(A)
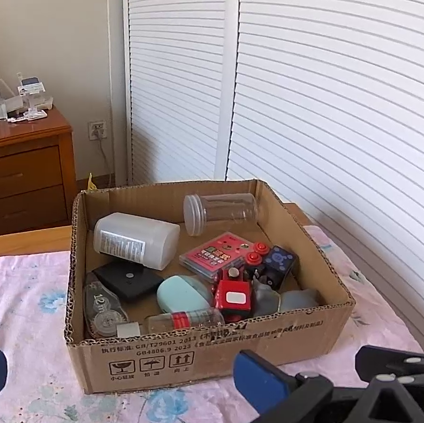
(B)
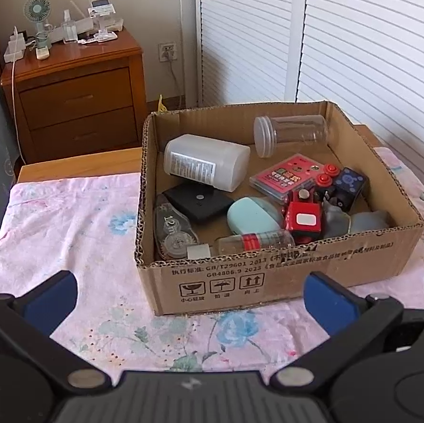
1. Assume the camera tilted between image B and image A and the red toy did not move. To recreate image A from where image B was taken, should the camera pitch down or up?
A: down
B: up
B: up
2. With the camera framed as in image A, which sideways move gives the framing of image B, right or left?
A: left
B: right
A: left
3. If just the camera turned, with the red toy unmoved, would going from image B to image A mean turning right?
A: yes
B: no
A: yes
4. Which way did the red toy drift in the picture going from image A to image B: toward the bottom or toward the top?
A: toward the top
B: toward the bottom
A: toward the top
